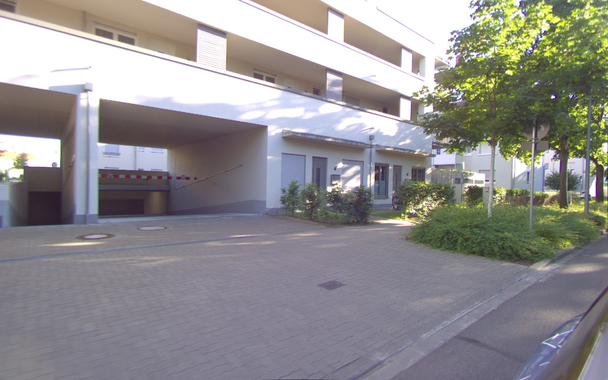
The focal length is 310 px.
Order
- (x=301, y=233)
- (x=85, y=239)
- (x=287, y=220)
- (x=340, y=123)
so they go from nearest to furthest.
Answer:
1. (x=85, y=239)
2. (x=301, y=233)
3. (x=287, y=220)
4. (x=340, y=123)

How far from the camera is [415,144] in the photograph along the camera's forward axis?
20.2 metres

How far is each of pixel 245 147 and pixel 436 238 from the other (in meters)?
9.57

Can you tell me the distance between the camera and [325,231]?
9064 mm

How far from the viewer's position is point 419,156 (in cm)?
2048

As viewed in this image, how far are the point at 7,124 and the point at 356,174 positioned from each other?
671 inches

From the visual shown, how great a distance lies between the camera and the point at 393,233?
8975mm

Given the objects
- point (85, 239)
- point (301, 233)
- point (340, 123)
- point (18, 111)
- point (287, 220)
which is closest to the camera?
point (85, 239)

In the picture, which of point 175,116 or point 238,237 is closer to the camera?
point 238,237

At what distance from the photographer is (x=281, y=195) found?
13.5 m

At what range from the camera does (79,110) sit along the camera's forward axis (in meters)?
9.00

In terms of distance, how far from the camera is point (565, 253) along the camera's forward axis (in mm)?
7191

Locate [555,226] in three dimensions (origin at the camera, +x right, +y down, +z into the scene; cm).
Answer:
(657, 101, 809)

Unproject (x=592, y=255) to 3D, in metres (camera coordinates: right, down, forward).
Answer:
(6.68, 1.50, 7.17)

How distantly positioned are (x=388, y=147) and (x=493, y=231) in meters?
10.6

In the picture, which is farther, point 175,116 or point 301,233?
point 175,116

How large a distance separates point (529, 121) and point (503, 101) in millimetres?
776

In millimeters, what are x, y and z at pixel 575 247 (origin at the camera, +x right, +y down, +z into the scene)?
(6916, 1471, 7891)

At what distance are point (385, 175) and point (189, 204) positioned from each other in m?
12.4

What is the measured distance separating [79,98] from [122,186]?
45.4 feet

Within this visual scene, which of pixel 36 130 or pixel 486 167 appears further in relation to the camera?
pixel 486 167

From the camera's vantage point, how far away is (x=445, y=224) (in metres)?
7.66

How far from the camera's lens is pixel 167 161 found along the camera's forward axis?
2382 centimetres
